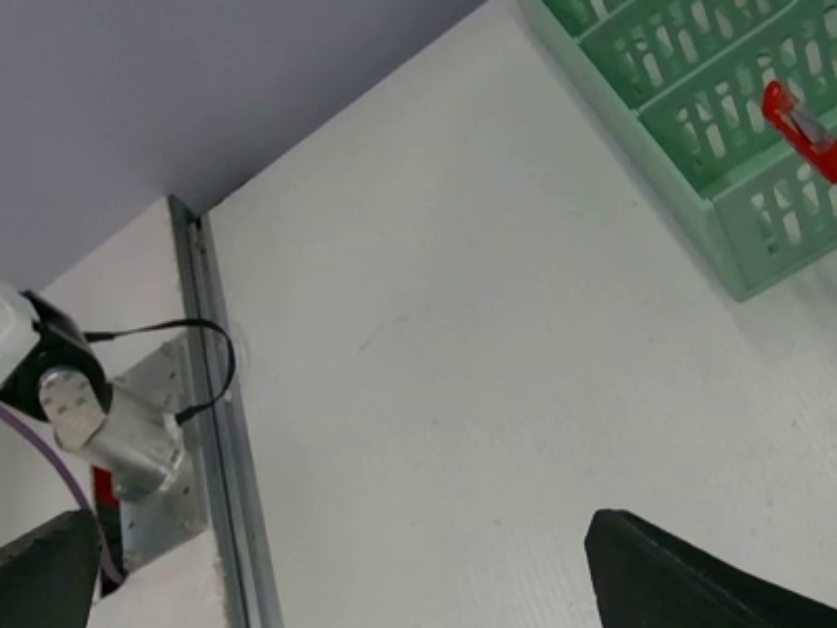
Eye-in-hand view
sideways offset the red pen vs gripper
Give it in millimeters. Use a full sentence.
The lateral offset of the red pen from the gripper fingertips is 187 mm to the right.
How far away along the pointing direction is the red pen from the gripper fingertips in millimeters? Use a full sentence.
Measured along the approach axis, the fingertips are short of the red pen by 212 mm.
